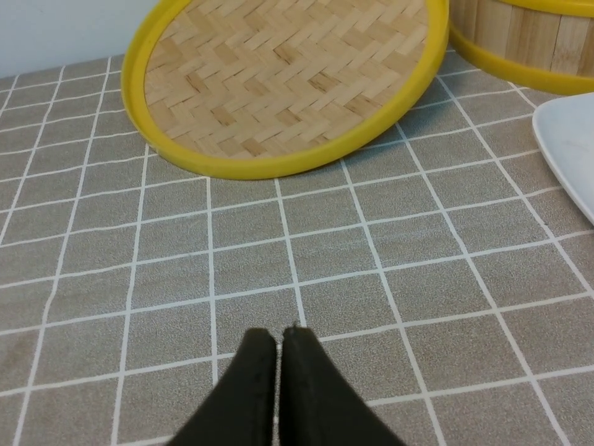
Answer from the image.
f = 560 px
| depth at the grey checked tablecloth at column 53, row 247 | 35 centimeters |
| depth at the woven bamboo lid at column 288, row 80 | 45 centimeters |
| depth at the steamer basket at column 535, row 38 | 41 centimeters |
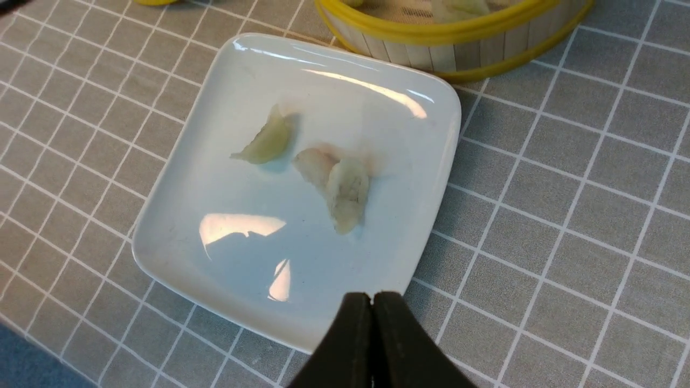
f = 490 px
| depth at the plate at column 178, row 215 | 43 centimeters |
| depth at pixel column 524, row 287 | 34 centimeters |
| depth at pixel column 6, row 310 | 46 centimeters |
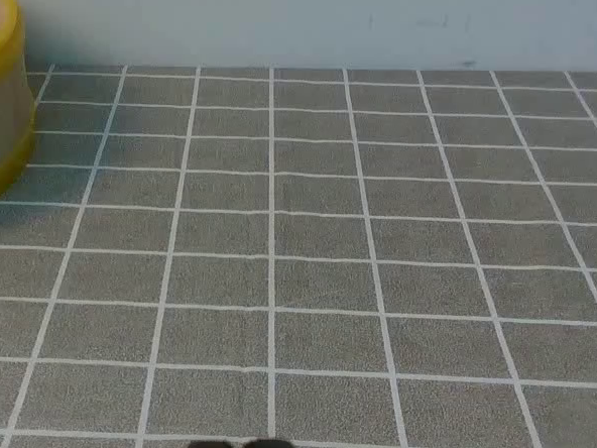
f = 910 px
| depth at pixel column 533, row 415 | 35 centimeters |
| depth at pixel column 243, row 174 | 49 centimeters |
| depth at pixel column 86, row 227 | 44 centimeters |
